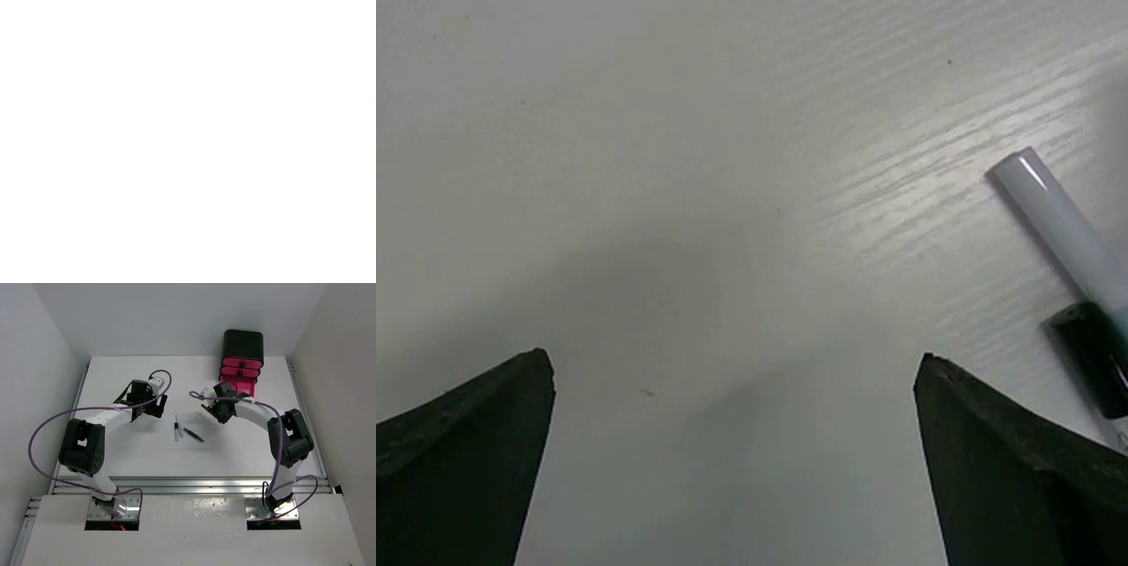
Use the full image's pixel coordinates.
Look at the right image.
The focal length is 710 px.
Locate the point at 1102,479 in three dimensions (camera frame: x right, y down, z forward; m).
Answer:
(0.041, 0.023, 0.081)

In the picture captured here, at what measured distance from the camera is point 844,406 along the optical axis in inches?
8.85

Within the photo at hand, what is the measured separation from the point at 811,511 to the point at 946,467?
0.109m

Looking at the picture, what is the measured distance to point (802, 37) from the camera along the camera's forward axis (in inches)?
8.63

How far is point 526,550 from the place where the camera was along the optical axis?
23.2 cm

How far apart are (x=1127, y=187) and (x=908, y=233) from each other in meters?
0.069

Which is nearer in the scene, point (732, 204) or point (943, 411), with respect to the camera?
point (943, 411)

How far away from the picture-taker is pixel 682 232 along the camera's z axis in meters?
0.224

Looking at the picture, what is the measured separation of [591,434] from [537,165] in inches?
3.46

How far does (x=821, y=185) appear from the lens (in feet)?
0.726

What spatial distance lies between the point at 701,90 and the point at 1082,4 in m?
0.121

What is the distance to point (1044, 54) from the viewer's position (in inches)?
8.50

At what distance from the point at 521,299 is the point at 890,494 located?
0.440 feet

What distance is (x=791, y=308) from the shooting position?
22.4 cm

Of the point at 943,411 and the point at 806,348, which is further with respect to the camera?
the point at 806,348

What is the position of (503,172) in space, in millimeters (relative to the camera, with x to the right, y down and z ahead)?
(-79, -35, 226)

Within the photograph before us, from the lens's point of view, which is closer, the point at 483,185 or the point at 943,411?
the point at 943,411

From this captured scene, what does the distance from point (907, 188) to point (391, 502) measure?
171 millimetres

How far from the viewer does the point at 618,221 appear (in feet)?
0.738

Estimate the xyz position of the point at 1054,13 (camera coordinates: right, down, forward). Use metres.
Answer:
(0.094, -0.083, 0.215)

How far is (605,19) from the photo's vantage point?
0.728 feet
